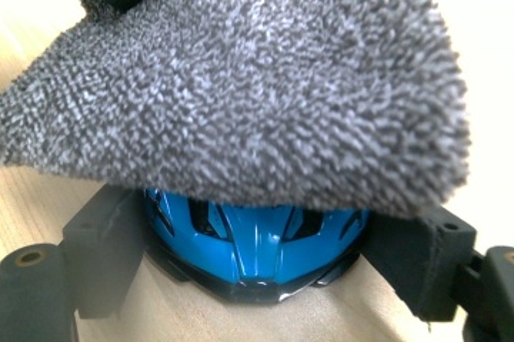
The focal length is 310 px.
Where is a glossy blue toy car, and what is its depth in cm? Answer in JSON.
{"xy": [254, 252], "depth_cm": 7.1}
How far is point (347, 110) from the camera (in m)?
0.06
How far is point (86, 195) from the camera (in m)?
0.11
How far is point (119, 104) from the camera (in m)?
0.07
